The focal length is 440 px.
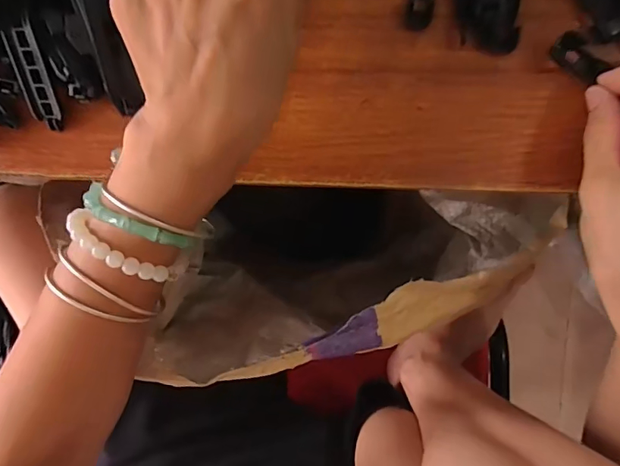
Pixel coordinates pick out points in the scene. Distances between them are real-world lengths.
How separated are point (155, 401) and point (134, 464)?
49mm

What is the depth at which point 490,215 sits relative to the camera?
35.2 centimetres

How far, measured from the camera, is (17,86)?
9.64 inches

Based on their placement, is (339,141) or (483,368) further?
(483,368)

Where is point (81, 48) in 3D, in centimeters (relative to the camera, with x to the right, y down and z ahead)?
(-12.2, -9.8, 23.5)

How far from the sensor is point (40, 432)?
0.717ft

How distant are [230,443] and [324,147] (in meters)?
0.269

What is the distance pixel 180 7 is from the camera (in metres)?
0.167

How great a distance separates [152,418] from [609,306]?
34.1 centimetres

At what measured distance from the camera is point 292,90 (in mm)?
246

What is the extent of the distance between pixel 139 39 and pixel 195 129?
41 millimetres

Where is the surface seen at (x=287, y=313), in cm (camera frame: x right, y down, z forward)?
(-1.9, 6.8, 37.8)

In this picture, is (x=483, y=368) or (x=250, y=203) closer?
(x=483, y=368)

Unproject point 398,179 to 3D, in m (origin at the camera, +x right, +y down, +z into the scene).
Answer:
(0.051, -0.031, 0.249)

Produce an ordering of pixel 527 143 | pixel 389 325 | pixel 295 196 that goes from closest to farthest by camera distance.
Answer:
pixel 527 143 → pixel 389 325 → pixel 295 196

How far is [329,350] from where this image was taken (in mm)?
293

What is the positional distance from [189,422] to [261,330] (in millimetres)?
103

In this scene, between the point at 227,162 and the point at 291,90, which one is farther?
the point at 291,90

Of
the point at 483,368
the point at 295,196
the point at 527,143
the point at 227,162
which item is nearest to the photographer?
the point at 227,162

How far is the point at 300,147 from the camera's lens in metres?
0.252

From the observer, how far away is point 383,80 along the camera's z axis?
9.51 inches

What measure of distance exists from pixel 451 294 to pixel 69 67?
264 mm

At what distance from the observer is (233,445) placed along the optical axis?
1.234 ft
